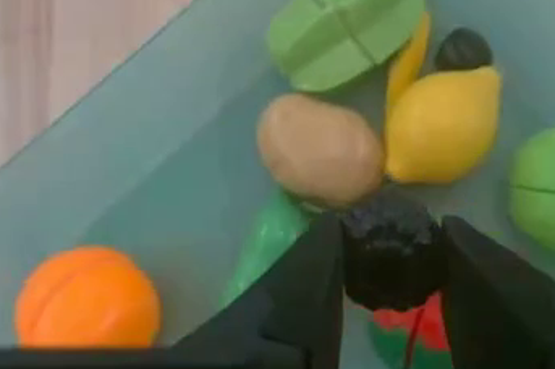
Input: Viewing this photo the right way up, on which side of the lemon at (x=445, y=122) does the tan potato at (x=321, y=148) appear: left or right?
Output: left
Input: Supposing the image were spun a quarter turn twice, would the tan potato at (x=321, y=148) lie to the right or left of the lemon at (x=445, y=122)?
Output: right
